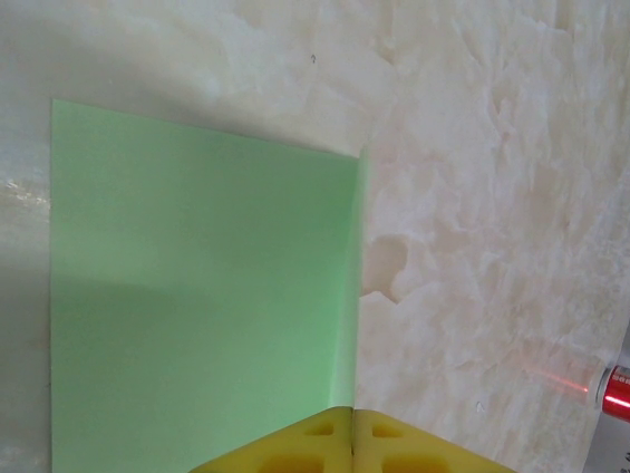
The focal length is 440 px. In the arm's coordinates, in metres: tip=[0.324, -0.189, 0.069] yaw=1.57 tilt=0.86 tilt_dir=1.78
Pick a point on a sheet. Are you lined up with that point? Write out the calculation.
Sheet: pixel (201, 312)
Where the gripper would land if lowered straight down: (213, 351)
Offset right in the picture ≈ -0.002 m
Offset up in the picture ≈ 0.013 m
Picture right, in the arm's axes = (cos(yaw), sin(yaw)) = (cos(1.57), sin(1.57)) = (0.001, 1.000)
Picture up, in the arm's axes = (-sin(yaw), cos(yaw)) = (-1.000, 0.001)
Move = offset right × picture right + offset up × picture up = -0.002 × (0.001, 1.000) + 0.013 × (-1.000, 0.001) = (-0.013, -0.002) m
Goal = tip + move = (0.324, -0.189) + (-0.013, -0.002) = (0.311, -0.191) m
Distance to move = √((-0.013)² + (-0.002)²) = 0.013 m
Lined up (within 0.02 m)? 0.013 < 0.02, so yes
